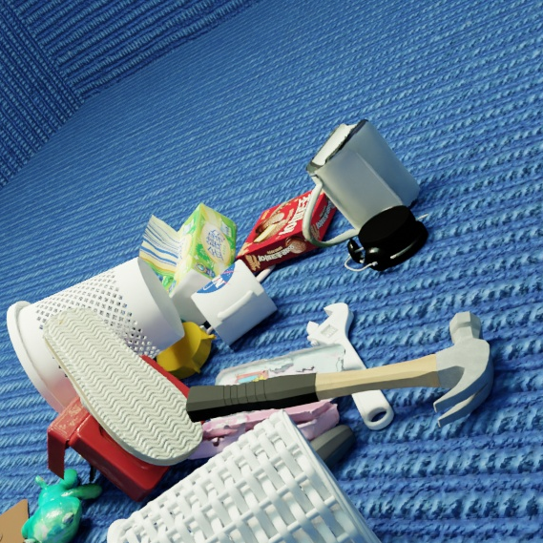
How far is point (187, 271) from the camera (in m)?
1.345
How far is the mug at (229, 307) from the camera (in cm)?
126.2
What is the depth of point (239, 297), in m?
1.364
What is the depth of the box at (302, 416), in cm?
105.0
